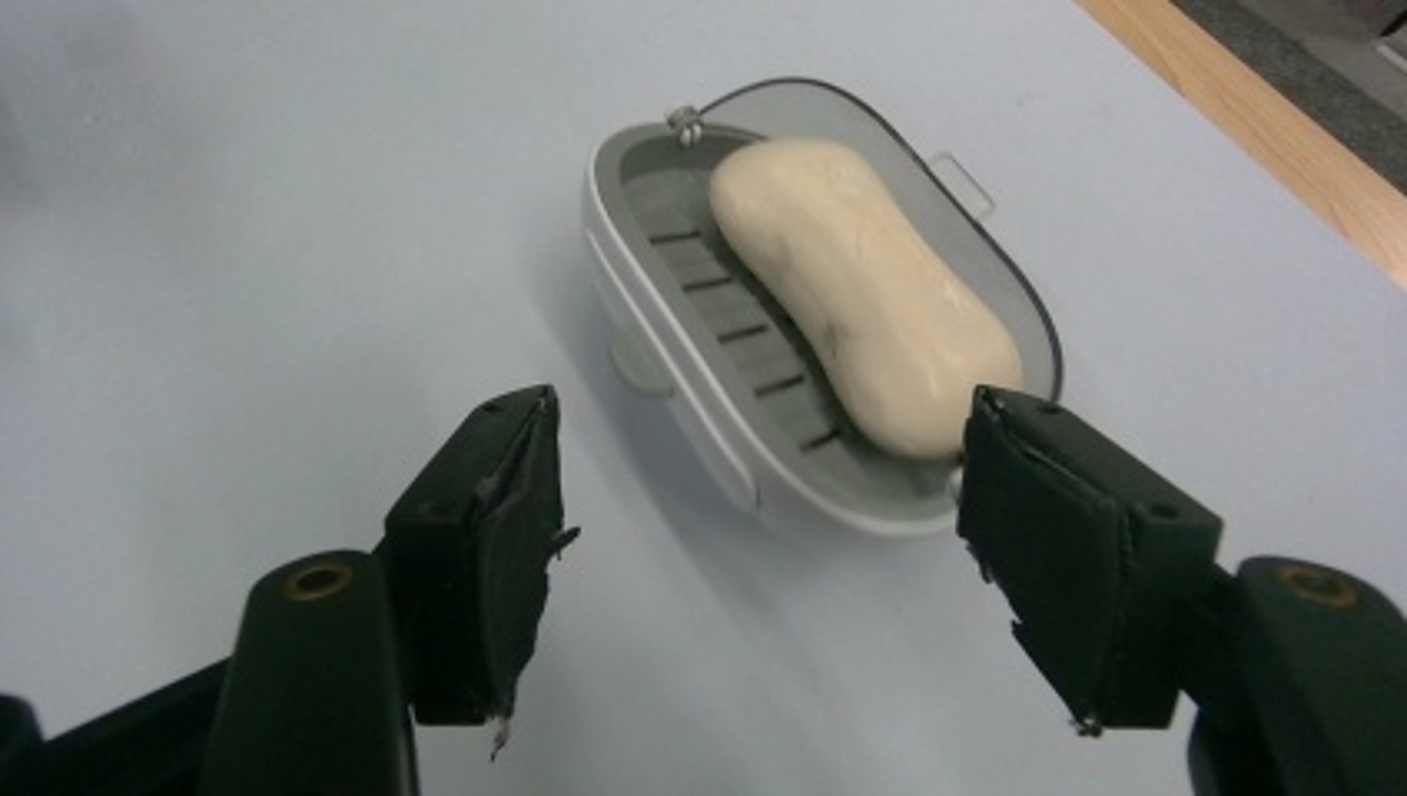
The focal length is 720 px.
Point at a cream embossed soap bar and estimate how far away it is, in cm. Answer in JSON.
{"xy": [907, 336], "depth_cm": 16.3}
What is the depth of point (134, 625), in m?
0.189
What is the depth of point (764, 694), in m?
0.184
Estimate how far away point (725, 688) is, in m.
0.185
